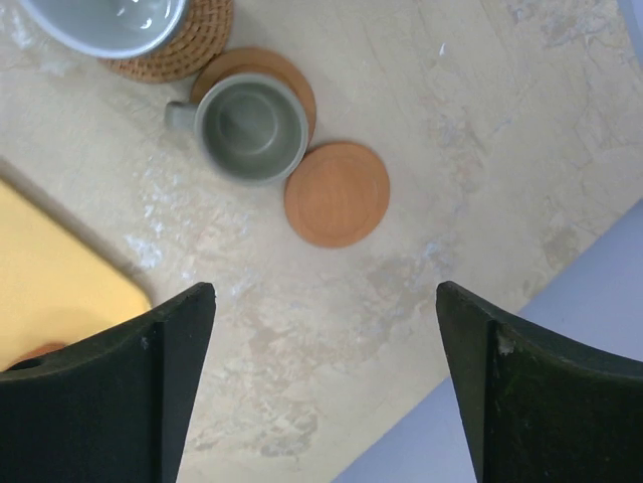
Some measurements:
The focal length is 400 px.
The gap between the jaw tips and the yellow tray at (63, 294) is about 9.9 inches.
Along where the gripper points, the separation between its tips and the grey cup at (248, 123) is 6.2 inches.
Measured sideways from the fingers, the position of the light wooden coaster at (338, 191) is 0.4 inches right.
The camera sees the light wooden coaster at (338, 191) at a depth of 12.7 inches.
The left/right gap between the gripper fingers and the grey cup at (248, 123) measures 2.1 inches left.
